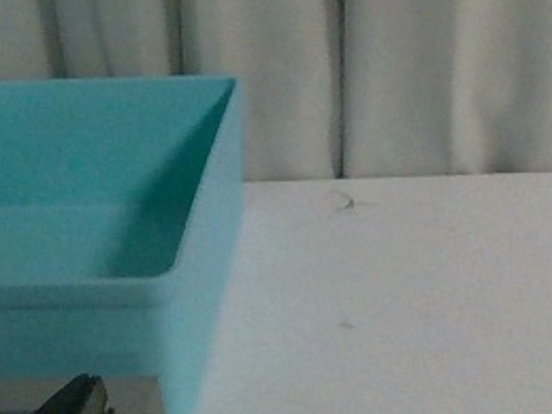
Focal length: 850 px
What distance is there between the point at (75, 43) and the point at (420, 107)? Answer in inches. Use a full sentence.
From the point at (75, 43) to the point at (420, 107) it is 10.0 inches.

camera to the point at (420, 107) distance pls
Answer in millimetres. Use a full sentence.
From the lens, the point at (420, 107) is about 628 millimetres away.

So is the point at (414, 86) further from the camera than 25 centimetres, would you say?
yes

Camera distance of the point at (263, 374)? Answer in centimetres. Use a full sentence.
The camera is separated from the point at (263, 374) by 49.0 centimetres.

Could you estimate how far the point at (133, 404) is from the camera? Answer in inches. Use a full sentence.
From the viewpoint of this photo, the point at (133, 404) is 14.2 inches away.

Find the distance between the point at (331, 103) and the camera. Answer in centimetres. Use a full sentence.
Seen from the camera, the point at (331, 103) lies at a depth of 63.6 centimetres.

